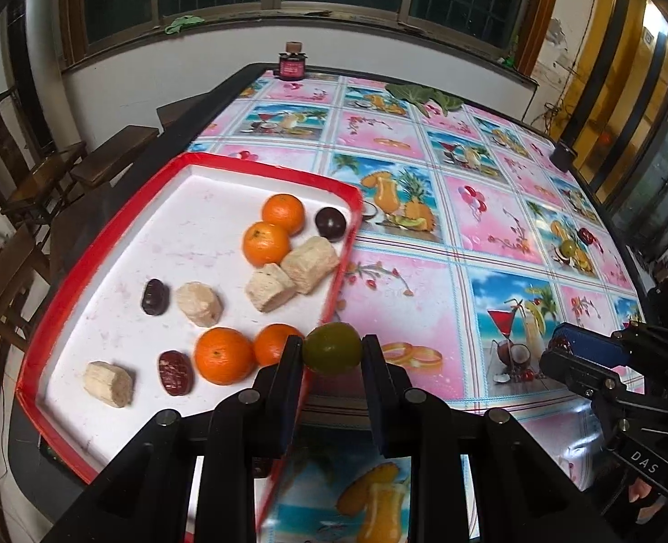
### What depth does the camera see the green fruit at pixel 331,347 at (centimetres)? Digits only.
11.1

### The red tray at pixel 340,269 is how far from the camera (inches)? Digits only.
7.9

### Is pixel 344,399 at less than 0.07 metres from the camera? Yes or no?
no

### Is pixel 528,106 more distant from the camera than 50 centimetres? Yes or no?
yes

